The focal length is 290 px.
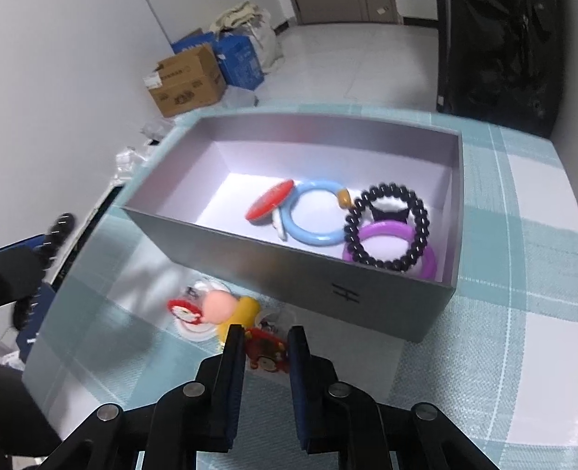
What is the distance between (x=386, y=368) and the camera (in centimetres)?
12.8

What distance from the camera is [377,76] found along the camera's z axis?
3.808 feet

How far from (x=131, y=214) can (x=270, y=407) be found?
0.453ft

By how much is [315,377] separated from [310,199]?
141 millimetres

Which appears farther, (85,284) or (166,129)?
(166,129)

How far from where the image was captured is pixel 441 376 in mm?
117

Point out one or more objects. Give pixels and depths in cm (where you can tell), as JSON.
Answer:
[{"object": "checked tablecloth", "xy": [491, 355], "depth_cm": 11.4}, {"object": "grey box", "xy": [389, 310], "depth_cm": 11.4}, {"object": "small red charm", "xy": [267, 350], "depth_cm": 11.3}, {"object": "black bead bracelet", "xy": [391, 227]}, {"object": "pink-and-yellow figure charm", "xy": [230, 310], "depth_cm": 14.5}, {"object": "red-and-white badge", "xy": [186, 311], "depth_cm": 15.4}]

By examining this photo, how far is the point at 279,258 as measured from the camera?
11.8 cm

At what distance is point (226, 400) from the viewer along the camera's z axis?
0.071 meters

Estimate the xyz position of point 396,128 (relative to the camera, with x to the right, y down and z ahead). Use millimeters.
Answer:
(62, -61, 147)

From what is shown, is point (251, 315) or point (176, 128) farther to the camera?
point (176, 128)

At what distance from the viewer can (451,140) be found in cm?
13.4

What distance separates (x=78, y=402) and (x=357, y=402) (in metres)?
0.205

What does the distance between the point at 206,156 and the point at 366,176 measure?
123 millimetres

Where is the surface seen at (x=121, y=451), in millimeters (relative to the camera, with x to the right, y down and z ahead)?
(-44, 58, 50)

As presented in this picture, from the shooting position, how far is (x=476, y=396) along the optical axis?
105 mm

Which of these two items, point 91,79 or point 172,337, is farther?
point 91,79

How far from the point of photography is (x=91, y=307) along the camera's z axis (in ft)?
0.634
